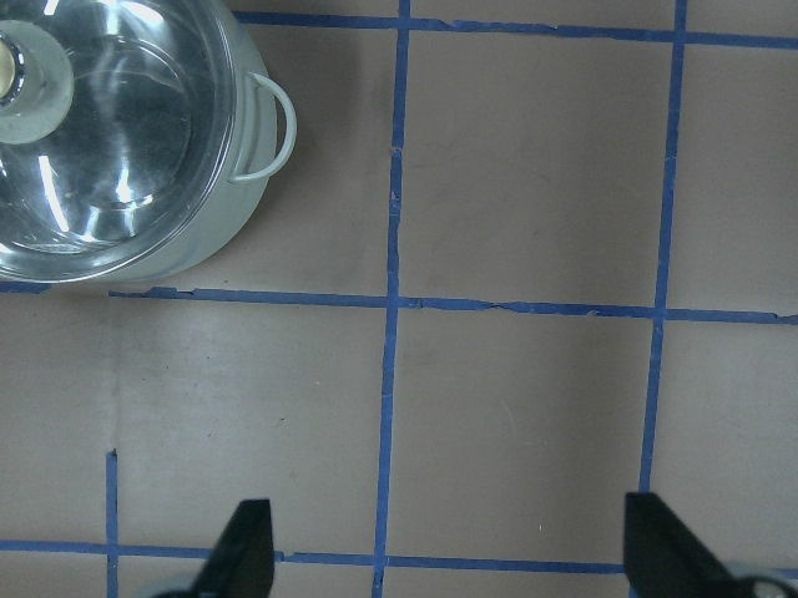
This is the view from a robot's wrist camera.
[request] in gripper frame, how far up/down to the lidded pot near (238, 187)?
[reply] Go 11.0 cm up.
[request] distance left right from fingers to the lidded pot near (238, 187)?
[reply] That's 12.5 cm to the left.
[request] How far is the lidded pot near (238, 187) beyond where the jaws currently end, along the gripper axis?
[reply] About 24.6 cm along the axis.
